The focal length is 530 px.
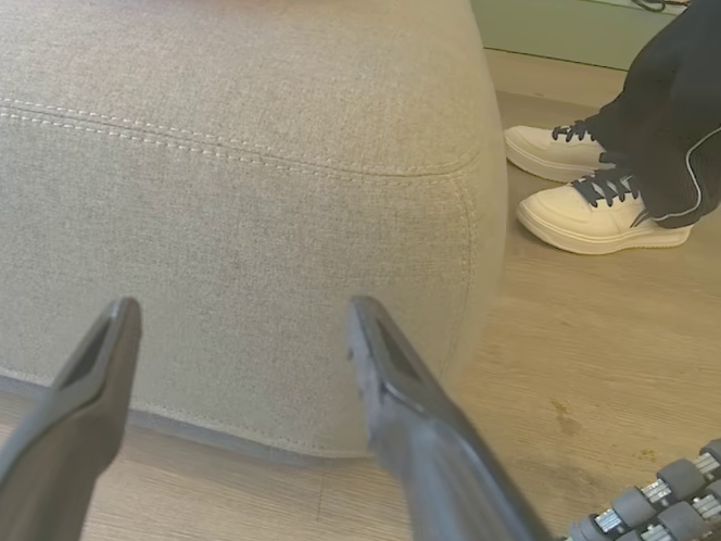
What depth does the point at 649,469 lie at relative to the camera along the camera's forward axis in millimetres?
610

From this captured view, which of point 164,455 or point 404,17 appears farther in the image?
point 164,455

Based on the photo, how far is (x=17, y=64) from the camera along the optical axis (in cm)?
27.0

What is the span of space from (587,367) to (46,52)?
66.9 centimetres

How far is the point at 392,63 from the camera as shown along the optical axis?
1.083 feet

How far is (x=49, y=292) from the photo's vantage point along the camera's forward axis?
31.3cm

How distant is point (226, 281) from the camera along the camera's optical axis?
294 millimetres

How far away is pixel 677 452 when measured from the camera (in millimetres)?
633

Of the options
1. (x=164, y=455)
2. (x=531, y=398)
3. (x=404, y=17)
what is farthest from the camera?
(x=531, y=398)

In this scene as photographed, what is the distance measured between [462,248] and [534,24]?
1422 millimetres

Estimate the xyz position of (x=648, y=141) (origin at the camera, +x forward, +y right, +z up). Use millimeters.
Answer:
(831, 404, 184)

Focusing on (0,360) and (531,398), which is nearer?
(0,360)

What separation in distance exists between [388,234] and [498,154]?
11.7cm

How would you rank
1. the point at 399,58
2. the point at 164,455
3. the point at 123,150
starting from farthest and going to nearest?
the point at 164,455
the point at 399,58
the point at 123,150

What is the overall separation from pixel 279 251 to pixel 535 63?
4.717ft

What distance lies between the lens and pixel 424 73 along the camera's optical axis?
33.7 cm

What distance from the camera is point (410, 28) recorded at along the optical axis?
0.380 meters

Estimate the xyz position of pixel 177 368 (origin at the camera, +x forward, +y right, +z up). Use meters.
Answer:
(0.344, -0.122, -0.066)

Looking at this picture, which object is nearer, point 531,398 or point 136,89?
point 136,89

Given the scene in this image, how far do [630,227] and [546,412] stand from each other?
1.226ft

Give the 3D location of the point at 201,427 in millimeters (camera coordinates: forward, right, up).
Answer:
(419, -128, -127)

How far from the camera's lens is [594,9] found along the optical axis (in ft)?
4.838

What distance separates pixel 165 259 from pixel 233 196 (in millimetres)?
57
